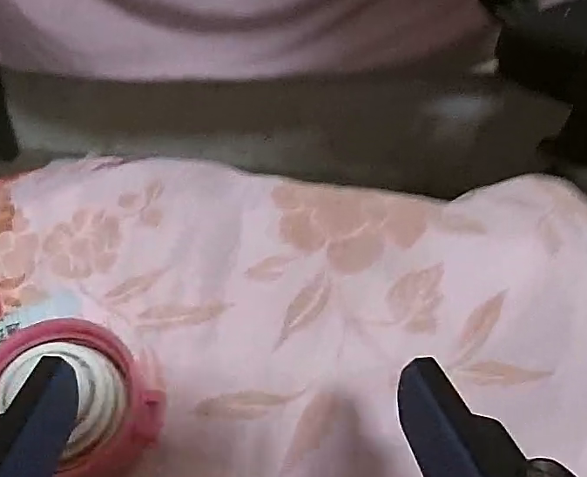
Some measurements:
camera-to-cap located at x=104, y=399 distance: 14 centimetres
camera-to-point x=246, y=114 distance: 107 centimetres
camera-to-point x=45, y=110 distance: 115 centimetres
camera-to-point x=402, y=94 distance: 97 centimetres
